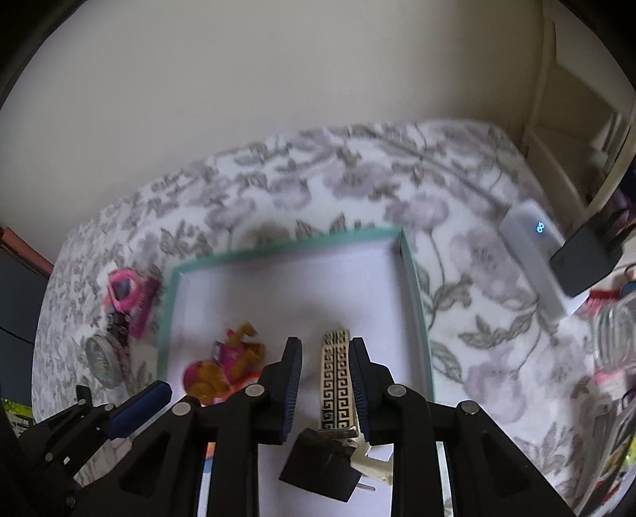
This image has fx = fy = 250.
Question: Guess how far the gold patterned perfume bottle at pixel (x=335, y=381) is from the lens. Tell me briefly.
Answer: About 14.1 cm.

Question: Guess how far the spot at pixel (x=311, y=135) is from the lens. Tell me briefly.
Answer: About 31.3 cm.

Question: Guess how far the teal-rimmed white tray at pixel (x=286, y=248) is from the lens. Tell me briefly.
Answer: About 21.0 cm.

